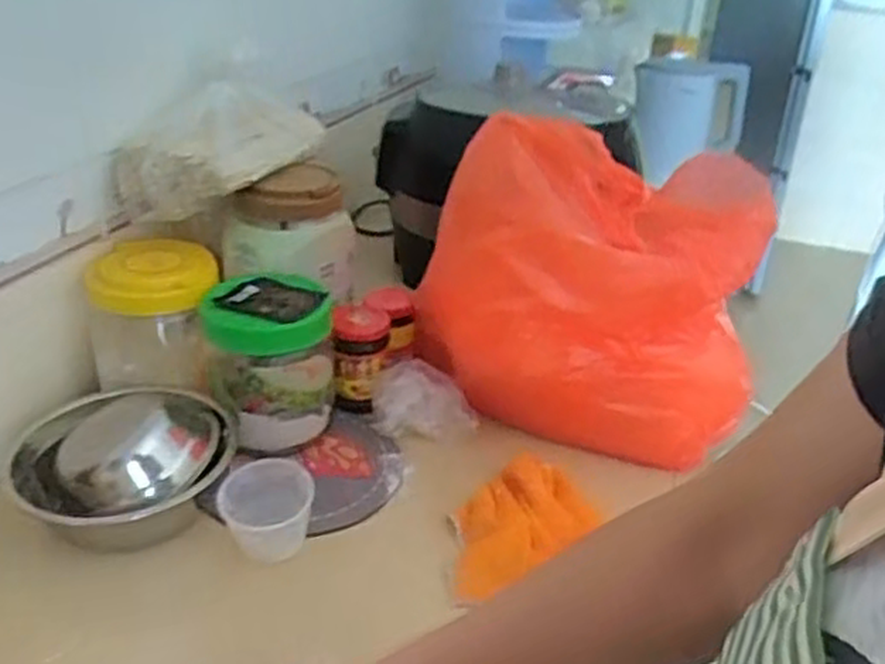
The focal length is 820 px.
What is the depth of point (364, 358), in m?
0.841
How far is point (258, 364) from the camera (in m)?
0.747
